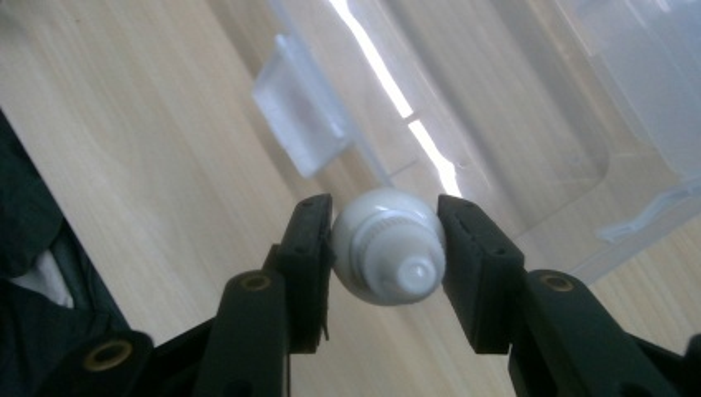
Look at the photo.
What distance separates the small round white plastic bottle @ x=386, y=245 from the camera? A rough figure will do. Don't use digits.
eight centimetres
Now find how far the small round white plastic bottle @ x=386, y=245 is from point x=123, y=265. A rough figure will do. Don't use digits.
twenty-seven centimetres
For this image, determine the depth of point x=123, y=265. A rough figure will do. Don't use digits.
twenty-seven centimetres
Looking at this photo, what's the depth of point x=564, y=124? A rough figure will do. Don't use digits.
twenty-eight centimetres
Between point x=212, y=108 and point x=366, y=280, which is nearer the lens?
point x=366, y=280
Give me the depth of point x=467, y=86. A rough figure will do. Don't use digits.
twenty-eight centimetres
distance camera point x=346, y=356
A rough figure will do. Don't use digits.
twenty-eight centimetres
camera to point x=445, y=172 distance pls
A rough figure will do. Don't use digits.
twenty-eight centimetres
